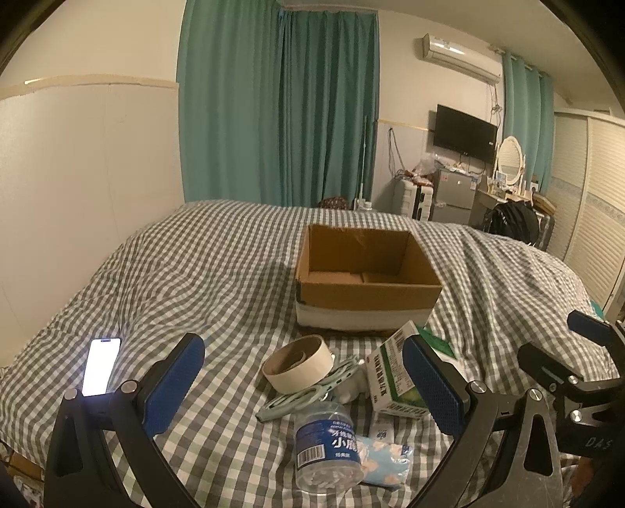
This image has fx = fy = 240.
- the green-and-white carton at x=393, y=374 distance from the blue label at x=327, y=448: 98 mm
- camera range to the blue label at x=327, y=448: 157 mm
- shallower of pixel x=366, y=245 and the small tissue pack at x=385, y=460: the small tissue pack at x=385, y=460
